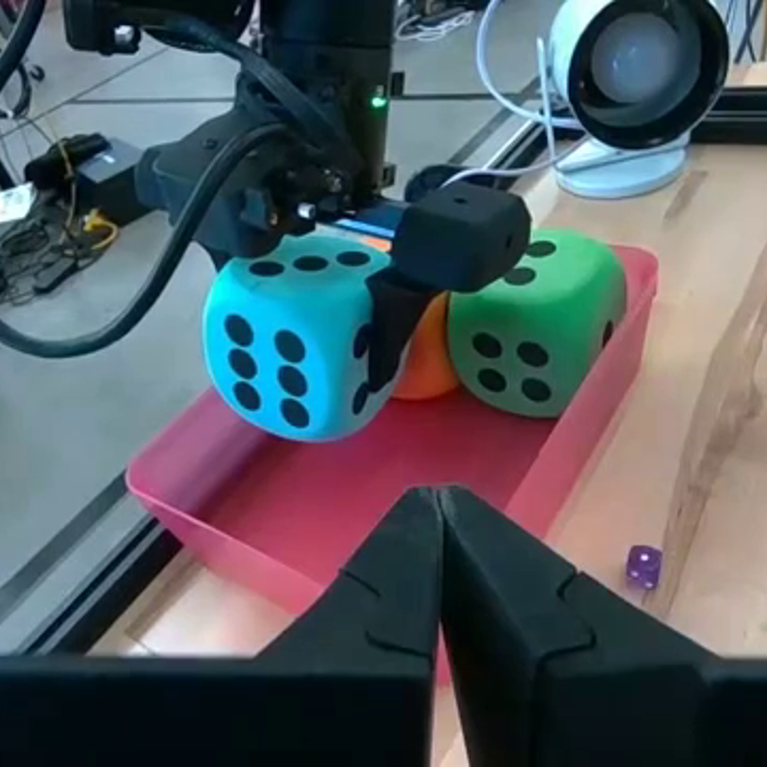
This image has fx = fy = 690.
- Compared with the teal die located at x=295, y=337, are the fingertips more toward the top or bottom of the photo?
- Bottom
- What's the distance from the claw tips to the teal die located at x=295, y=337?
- Around 20.9 centimeters
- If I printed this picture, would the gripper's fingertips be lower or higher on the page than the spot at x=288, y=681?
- Higher
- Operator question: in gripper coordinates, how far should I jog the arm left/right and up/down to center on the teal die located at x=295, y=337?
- 4.6 centimeters left, then 2.8 centimeters down
